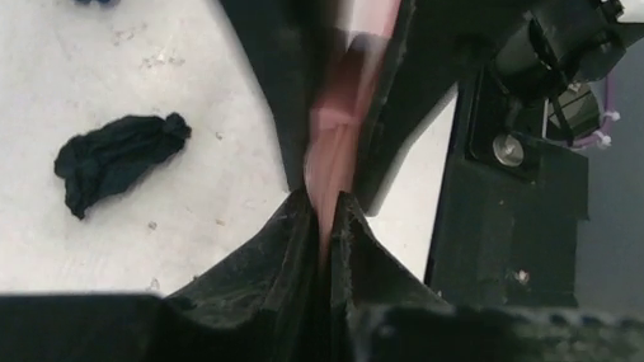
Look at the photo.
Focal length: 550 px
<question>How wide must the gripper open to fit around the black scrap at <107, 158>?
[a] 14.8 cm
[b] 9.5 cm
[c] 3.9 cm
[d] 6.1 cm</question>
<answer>c</answer>
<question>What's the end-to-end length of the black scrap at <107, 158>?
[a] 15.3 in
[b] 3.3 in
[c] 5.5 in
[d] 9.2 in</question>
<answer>b</answer>
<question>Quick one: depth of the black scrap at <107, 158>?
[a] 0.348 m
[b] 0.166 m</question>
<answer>a</answer>
